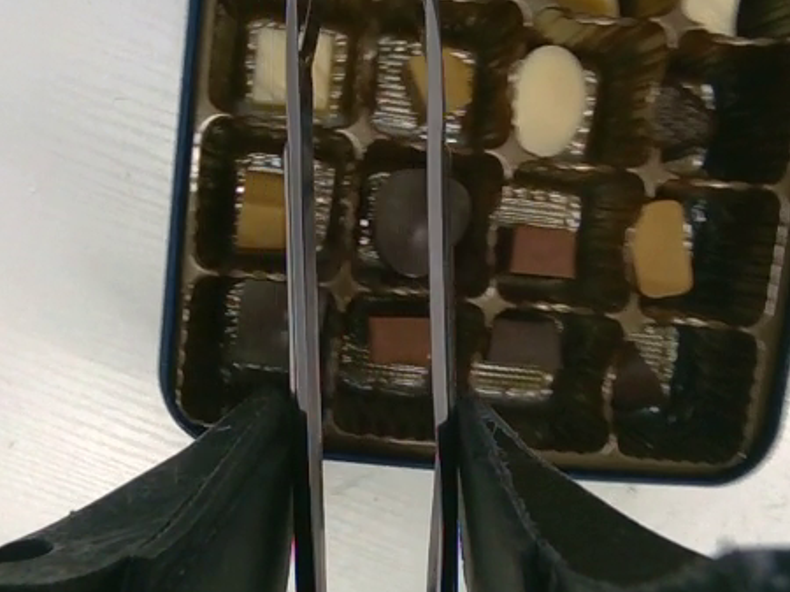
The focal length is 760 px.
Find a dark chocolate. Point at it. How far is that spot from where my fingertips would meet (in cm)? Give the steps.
Where the fingertips would meet: pixel (369, 405), depth ≈ 14.9 cm
Dark chocolate: pixel (527, 339), depth ≈ 23.9 cm
Ahead = object depth - fingertip depth = 23.9 - 14.9 = 9.0 cm
Right of the fingertips ≈ 4.6 cm
Down from the fingertips ≈ -1.0 cm
Distance = √(ahead² + right² + down²) = √(9.0² + 4.6² + (-1.0)²) = 10.2 cm
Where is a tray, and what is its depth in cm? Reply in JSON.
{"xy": [713, 334], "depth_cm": 24.4}
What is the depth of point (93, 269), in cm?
25.6
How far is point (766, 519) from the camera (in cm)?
29.4
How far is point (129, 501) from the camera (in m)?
0.090
